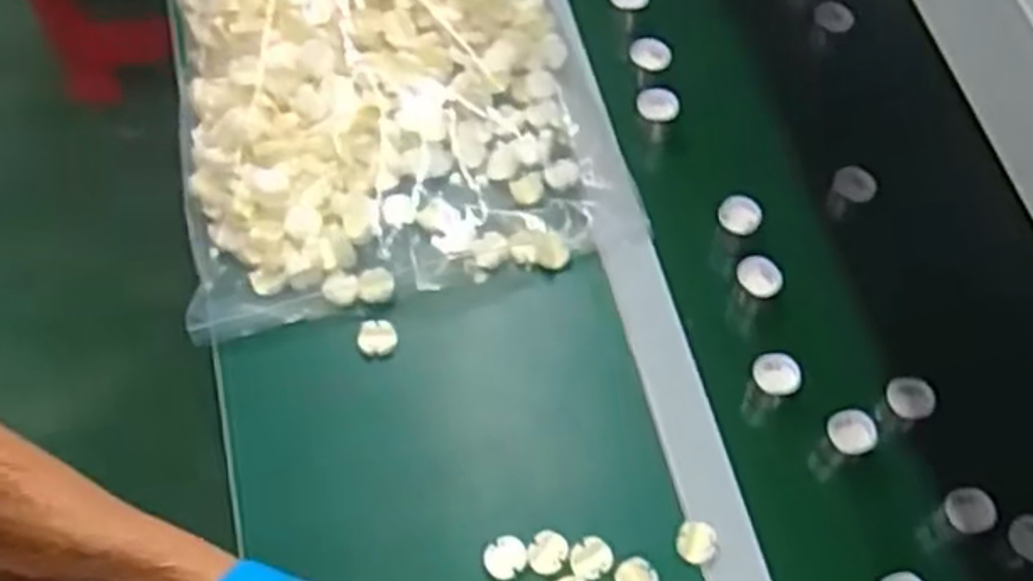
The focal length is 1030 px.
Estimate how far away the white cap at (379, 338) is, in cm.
76.3
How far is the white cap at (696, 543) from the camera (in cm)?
68.7
